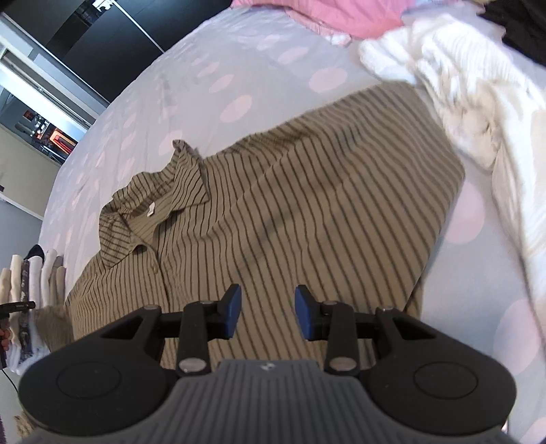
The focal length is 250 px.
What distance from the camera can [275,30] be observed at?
537 millimetres

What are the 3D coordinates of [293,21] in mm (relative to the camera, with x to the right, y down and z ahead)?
(70, -560, 531)

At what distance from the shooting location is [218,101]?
47.0cm

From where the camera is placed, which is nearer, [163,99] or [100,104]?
[163,99]

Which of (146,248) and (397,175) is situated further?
(146,248)

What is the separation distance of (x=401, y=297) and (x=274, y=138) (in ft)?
0.804

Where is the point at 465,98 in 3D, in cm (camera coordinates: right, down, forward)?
(23.4, -15.0, 20.3)

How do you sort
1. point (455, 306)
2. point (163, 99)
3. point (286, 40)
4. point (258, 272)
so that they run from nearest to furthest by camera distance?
point (455, 306) < point (258, 272) < point (286, 40) < point (163, 99)

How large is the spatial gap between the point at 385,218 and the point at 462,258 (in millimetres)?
85

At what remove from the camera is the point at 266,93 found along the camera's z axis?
0.407 meters

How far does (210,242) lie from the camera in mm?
316

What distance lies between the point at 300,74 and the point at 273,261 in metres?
0.332

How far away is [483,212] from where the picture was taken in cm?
17.7

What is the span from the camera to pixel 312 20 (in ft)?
1.494

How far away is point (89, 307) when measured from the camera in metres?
0.397

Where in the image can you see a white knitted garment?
(478, 113)

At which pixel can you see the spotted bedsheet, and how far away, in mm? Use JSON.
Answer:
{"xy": [204, 68], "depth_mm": 606}

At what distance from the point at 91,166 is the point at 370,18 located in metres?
0.956

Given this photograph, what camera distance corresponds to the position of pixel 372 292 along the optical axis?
203mm
